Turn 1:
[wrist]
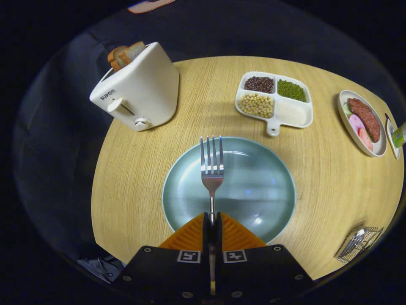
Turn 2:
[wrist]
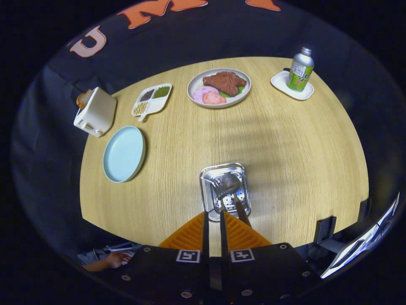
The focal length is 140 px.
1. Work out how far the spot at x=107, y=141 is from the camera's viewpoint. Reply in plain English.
From the viewpoint of this photo, the spot at x=107, y=141 is 19.4 inches away.
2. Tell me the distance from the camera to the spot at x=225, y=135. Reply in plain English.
The distance from the camera to the spot at x=225, y=135 is 13.6 inches.
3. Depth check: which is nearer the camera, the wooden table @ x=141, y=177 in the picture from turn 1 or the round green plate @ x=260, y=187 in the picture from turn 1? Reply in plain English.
Of the two, the wooden table @ x=141, y=177 in the picture from turn 1 and the round green plate @ x=260, y=187 in the picture from turn 1, the one nearest the camera is the round green plate.
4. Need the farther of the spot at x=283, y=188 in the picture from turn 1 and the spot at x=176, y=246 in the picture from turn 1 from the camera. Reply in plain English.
Comparing the spot at x=176, y=246 in the picture from turn 1 and the spot at x=283, y=188 in the picture from turn 1, the more distant object is the spot at x=283, y=188 in the picture from turn 1.
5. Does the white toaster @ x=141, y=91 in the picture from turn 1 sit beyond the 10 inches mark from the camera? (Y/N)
N
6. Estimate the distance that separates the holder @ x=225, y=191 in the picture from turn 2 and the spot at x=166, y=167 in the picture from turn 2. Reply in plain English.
The holder @ x=225, y=191 in the picture from turn 2 and the spot at x=166, y=167 in the picture from turn 2 sit about 6.9 inches from each other.
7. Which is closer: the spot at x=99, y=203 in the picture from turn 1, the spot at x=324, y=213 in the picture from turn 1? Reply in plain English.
Of the spot at x=99, y=203 in the picture from turn 1 and the spot at x=324, y=213 in the picture from turn 1, the camera is closer to the spot at x=324, y=213 in the picture from turn 1.
